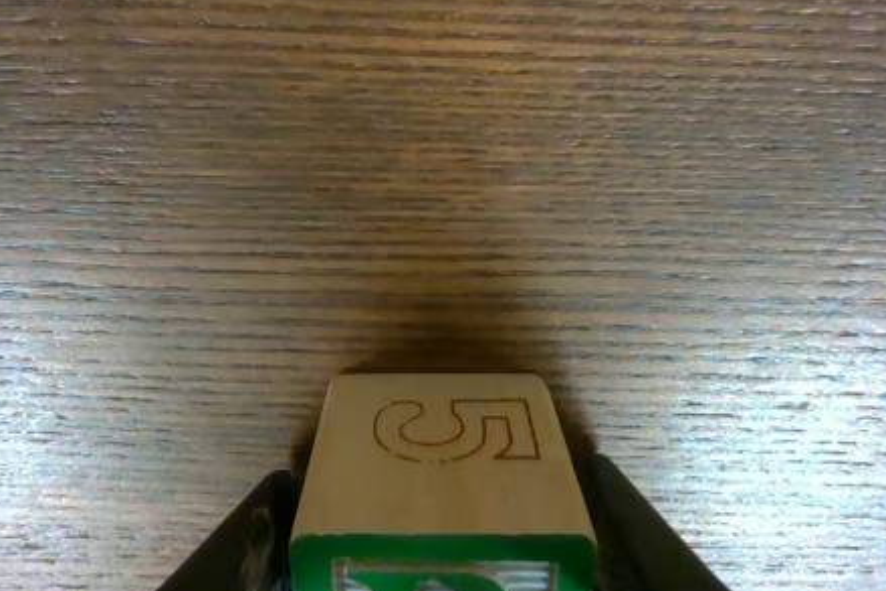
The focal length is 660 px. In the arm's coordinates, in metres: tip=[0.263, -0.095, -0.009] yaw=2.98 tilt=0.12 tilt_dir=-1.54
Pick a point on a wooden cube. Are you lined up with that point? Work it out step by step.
Wooden cube: pixel (440, 456)
Going straight down, the gripper lands at: (413, 507)
Offset right in the picture ≈ 0.004 m
Offset up in the picture ≈ 0.018 m
Picture right, in the arm's axes = (cos(yaw), sin(yaw)) = (cos(2.98), sin(2.98)) = (-0.987, 0.161)
Picture up, in the arm's axes = (-sin(yaw), cos(yaw)) = (-0.161, -0.987)
Move = offset right × picture right + offset up × picture up = 0.004 × (-0.987, 0.161) + 0.018 × (-0.161, -0.987) = (-0.007, -0.017) m
Goal = tip + move = (0.263, -0.095) + (-0.007, -0.017) = (0.256, -0.112) m
Length of the move = √((-0.007)² + (-0.017)²) = 0.018 m
Lined up (within 0.02 m)? 0.018 < 0.02, so yes
